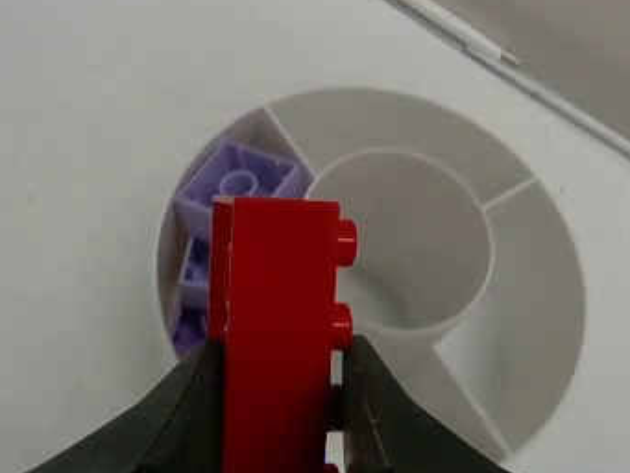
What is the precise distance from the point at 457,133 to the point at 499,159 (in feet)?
0.062

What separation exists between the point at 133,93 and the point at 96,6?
60 millimetres

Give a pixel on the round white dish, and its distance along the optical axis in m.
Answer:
(544, 300), 0.262 m

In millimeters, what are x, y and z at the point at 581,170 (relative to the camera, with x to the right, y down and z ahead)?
(144, -35, 395)

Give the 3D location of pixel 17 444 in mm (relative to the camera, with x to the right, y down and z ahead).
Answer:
(-120, 84, 290)

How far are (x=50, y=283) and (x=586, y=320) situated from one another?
8.73 inches

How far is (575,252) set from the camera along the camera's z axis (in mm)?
257

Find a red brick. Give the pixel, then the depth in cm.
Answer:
(270, 313), 13.1 cm

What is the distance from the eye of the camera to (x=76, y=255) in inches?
12.95

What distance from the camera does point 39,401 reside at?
29.8 cm

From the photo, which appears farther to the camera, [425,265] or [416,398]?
[425,265]

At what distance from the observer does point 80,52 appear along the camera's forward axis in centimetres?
37.7

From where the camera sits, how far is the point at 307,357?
132mm

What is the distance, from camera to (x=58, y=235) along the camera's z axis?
332 millimetres

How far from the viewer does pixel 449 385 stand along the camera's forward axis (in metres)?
0.228

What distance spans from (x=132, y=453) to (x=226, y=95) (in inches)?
12.20

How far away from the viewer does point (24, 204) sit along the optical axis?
1.103 feet

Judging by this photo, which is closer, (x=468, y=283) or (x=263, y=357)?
(x=263, y=357)

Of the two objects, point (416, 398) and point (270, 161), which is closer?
point (416, 398)
